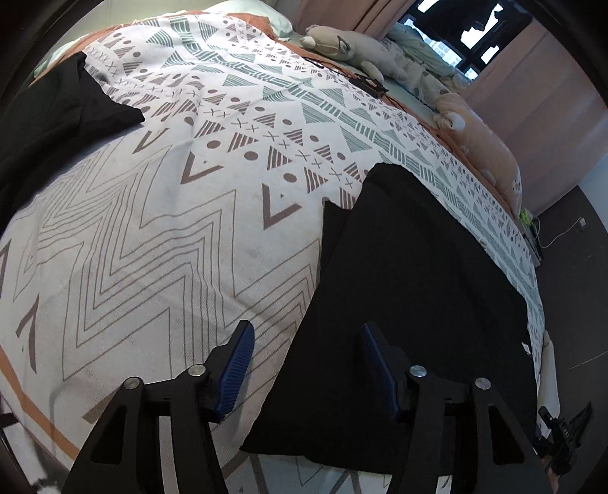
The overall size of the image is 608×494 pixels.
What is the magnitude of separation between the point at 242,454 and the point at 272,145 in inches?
11.15

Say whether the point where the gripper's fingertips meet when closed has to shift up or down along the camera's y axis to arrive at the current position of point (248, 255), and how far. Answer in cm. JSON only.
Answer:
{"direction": "up", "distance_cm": 4.1}

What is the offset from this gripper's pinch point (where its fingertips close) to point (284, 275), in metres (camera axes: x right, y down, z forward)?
(-0.015, -0.026, 0.039)

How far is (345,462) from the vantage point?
0.347ft

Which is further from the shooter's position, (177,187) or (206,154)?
(206,154)

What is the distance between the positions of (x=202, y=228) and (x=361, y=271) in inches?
4.86

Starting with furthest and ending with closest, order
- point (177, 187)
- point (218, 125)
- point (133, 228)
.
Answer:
1. point (218, 125)
2. point (177, 187)
3. point (133, 228)

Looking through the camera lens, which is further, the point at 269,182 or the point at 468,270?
the point at 468,270

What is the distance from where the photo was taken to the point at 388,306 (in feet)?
0.558

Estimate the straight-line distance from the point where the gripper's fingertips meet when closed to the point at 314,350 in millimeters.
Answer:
23

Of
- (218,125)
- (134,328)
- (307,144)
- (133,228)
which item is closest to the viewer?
(134,328)

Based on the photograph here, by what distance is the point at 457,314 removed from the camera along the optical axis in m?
0.201

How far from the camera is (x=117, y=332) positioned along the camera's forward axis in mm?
99

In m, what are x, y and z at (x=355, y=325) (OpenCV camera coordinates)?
(0.035, 0.042, 0.153)

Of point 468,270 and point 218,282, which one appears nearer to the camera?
point 218,282

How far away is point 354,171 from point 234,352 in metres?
0.275

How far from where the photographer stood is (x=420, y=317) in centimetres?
17.9

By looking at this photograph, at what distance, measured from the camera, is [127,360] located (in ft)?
0.315

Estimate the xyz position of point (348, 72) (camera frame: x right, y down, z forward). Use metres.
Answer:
(0.161, -0.697, 0.623)

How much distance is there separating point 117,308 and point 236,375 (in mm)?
87

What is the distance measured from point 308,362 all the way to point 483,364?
8.30 inches

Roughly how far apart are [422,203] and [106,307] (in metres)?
0.317

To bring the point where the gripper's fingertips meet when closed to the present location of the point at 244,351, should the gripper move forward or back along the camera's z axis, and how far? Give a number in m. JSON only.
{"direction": "back", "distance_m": 0.027}

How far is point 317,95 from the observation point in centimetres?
38.2

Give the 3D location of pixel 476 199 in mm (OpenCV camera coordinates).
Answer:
(524, -196, 550)

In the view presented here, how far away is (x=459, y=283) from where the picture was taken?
0.221 metres

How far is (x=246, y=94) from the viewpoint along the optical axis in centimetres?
28.9
